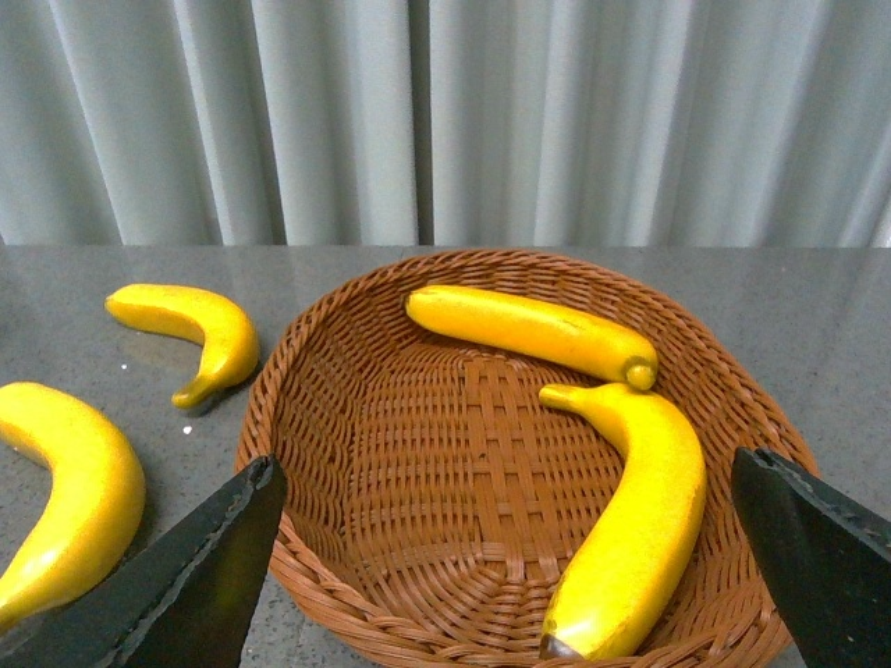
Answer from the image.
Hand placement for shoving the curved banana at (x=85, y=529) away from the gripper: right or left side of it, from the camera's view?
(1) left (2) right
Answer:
(2)
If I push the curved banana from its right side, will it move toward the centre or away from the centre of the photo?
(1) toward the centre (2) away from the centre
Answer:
(2)
